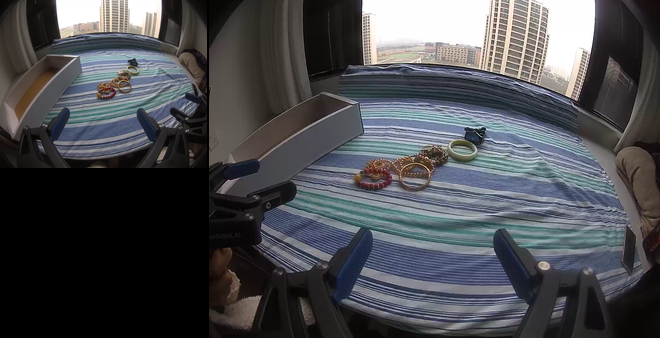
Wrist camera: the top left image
- d(the dark blue ornament at (133, 62), the long white box at (42, 89)): 494 millimetres
- the dark blue ornament at (133, 62) observed depth: 459 millimetres
- distance from the surface at (129, 123) to the surface at (121, 21): 950 millimetres
- distance camera to the long white box at (42, 89): 229 millimetres
- camera-to-surface at (85, 44) distance: 634 millimetres
- the surface at (54, 131) depth: 66 millimetres
